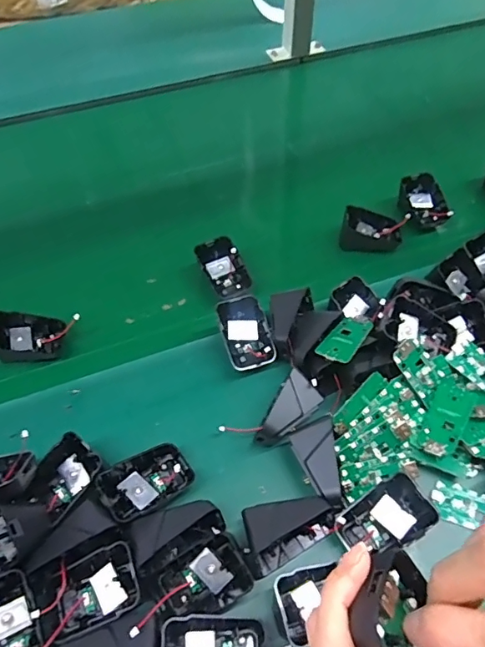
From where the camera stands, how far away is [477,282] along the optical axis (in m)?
0.500

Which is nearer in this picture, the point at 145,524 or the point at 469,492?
the point at 145,524

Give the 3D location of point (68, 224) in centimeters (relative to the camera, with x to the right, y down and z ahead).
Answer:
(-23.1, -13.1, 64.0)

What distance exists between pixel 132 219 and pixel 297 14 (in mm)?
459

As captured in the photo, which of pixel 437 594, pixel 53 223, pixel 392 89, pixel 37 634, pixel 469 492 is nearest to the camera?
pixel 437 594

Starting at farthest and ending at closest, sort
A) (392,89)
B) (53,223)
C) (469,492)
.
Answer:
(392,89)
(53,223)
(469,492)

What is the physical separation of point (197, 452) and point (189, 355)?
0.104 meters

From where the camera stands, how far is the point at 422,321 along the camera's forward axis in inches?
17.90

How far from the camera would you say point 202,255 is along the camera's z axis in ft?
1.722

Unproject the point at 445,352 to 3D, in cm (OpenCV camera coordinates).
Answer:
(18.6, 2.7, 43.8)

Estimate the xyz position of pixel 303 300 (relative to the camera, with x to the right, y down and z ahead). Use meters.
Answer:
(0.059, -0.022, 0.465)

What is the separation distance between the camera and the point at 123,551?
1.103 feet

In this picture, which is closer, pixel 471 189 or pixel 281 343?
pixel 281 343

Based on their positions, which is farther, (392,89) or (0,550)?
(392,89)

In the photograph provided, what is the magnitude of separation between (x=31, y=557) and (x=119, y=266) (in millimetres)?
414

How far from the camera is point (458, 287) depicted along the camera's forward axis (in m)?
0.498

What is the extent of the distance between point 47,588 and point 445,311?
1.368ft

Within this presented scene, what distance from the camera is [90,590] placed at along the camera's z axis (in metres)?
0.342

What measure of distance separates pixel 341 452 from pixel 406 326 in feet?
0.445

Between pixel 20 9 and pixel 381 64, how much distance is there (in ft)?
3.804

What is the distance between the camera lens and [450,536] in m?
0.372

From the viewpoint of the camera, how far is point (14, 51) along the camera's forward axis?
2.991ft

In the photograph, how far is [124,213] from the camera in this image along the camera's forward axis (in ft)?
2.206
